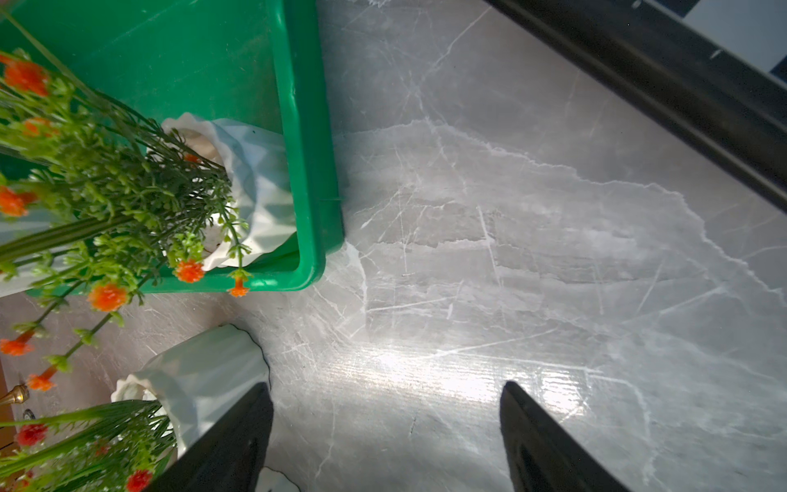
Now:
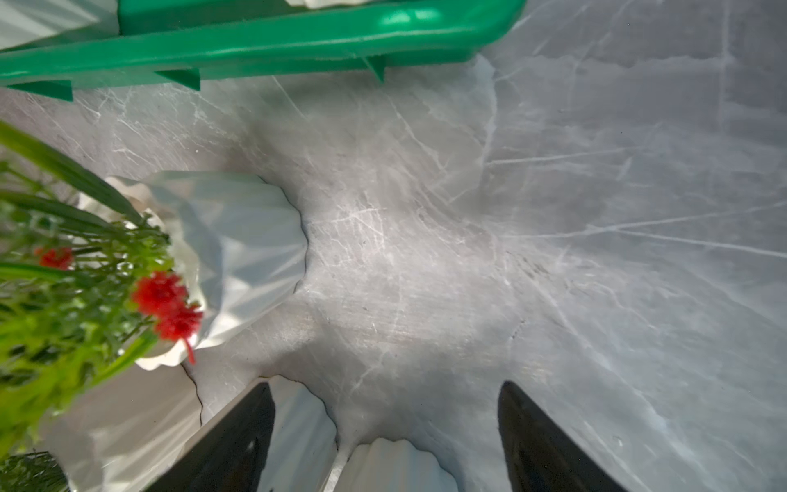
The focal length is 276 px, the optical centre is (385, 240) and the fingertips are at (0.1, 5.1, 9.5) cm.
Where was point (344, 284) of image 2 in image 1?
[297, 397]
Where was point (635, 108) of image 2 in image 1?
[445, 272]
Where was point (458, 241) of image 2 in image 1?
[361, 364]
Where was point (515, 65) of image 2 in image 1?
[370, 248]
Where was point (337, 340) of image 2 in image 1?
[299, 438]
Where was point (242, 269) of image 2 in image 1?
[212, 414]
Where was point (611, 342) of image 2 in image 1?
[475, 434]
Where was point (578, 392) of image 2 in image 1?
[463, 472]
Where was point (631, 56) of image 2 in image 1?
[434, 240]
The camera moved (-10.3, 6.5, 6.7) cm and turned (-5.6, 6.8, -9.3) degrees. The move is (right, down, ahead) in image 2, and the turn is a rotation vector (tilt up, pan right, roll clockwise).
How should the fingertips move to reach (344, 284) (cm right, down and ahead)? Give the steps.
Same point in image 1: (297, 397)
Lens distortion: small
Without the rotation = (297, 397) rotated by (5.6, -6.8, 9.3) degrees = (242, 351)
Disparity in x = 242 − 344 = -102 px
Pixels from centre = 242 − 385 = -143 px
Depth = (focal length × move right − pixels from centre × move ahead) / disparity = (276 × (-10.3) − (-143) × 6.7) / (-102) = (-2842.8 − (-958.1)) / (-102) = -1884.7 / (-102) = 18.5 cm
Right of the camera ≈ -2.7 cm
Down from the camera ≈ 2.7 cm
Offset = (right, down, depth) − fingertips = (-2.7, 2.7, 18.5) − (0.1, 5.1, 9.5) = (-2.8, -2.4, 9.0) cm
Would the fingertips close on that exact spot? no
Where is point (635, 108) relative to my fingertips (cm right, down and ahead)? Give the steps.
Same point in image 1: (445, 272)
Lens distortion: small
Without the rotation = (445, 272) rotated by (5.6, -6.8, 9.3) degrees = (408, 251)
Disparity in x = 408 − 635 = -227 px
Pixels from centre = 408 − 385 = 23 px
Depth = (focal length × move right − pixels from centre × move ahead) / disparity = (276 × (-10.3) − 23 × 6.7) / (-227) = (-2842.8 − 154.1) / (-227) = -2996.9 / (-227) = 13.2 cm
Right of the camera ≈ 12.0 cm
Down from the camera ≈ -5.9 cm
Offset = (right, down, depth) − fingertips = (12.0, -5.9, 13.2) − (0.1, 5.1, 9.5) = (11.9, -11.0, 3.7) cm
Would the fingertips close on that exact spot? no
